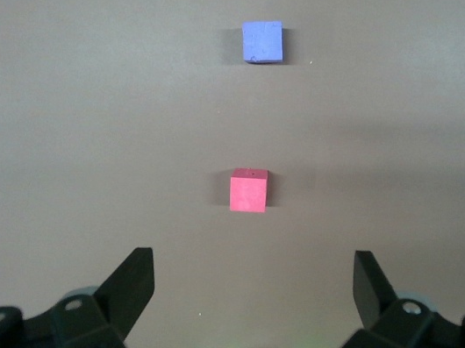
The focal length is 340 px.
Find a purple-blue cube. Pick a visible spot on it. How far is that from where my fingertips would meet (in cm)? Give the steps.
Where the fingertips would meet: pixel (254, 269), depth ≈ 16.4 cm
Purple-blue cube: pixel (261, 34), depth ≈ 52.9 cm
Forward = object depth - fingertip depth = 52.9 - 16.4 = 36.5 cm
Right of the fingertips ≈ -1.1 cm
Down from the fingertips ≈ -22.9 cm
Distance = √(forward² + right² + down²) = √(36.5² + (-1.1)² + (-22.9)²) = 43.1 cm
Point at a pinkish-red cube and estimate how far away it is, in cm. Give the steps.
Position in the image: (248, 181)
Opposite edges: (246, 211), (250, 169)
Size in pixels = √((250 - 246)² + (211 - 169)²) = 42 px
Physical size ≈ 7.5 cm
Distance from the camera = focal length × physical size / size in pixels = 340 × 7.5 / 42 = 60.7 cm
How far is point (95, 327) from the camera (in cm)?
9.2
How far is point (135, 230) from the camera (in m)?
0.648
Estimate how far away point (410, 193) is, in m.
0.631
